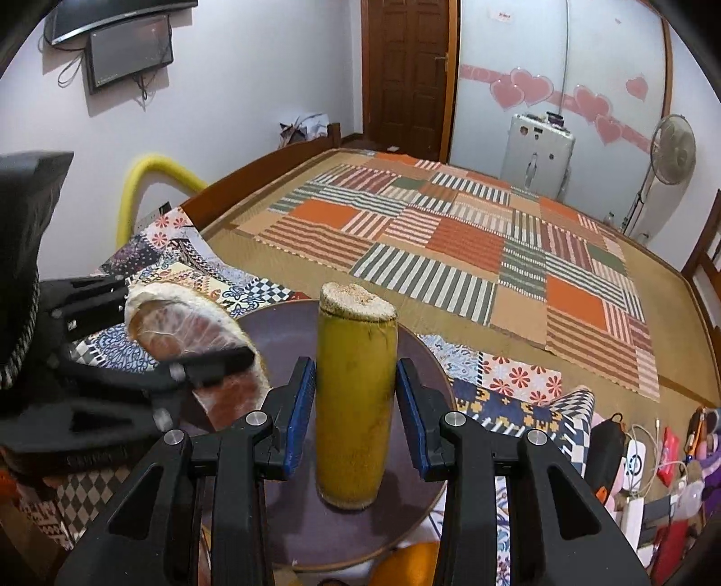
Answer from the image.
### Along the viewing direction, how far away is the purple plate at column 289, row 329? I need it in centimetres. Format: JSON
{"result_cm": 21.6}

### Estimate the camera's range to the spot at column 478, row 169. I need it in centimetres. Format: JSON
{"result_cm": 163.5}

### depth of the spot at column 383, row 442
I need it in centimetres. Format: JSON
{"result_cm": 11.5}

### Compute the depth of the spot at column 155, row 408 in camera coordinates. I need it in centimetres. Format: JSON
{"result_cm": 8.2}

